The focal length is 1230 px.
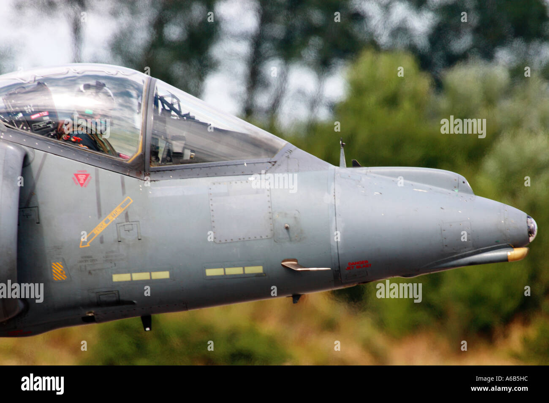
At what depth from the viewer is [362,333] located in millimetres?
18266

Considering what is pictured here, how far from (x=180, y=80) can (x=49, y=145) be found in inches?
883

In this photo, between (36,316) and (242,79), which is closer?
(36,316)

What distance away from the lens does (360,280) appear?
862cm

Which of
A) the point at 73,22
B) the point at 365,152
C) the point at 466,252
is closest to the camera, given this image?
the point at 466,252

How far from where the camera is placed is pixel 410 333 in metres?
19.0

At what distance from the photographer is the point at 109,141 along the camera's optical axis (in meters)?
8.62

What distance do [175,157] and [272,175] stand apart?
2.30ft

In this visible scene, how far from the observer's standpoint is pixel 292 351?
17.8 meters

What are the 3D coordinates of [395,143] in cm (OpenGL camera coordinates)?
(233, 111, -2373)

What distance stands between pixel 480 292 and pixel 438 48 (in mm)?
16509

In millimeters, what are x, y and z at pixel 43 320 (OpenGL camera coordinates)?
(-1640, -845, -8742)

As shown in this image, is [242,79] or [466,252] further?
[242,79]

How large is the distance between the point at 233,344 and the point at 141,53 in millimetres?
15301

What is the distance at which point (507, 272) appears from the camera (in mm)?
19609

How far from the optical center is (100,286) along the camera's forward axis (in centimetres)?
846

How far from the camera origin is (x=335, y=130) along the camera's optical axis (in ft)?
83.8

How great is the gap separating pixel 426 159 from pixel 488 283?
4249 mm

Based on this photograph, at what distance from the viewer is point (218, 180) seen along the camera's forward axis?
8555mm

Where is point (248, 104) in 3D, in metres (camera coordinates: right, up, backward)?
(-0.68, 2.54, -32.06)

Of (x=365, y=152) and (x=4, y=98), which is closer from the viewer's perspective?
(x=4, y=98)

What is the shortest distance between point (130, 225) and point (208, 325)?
9476mm
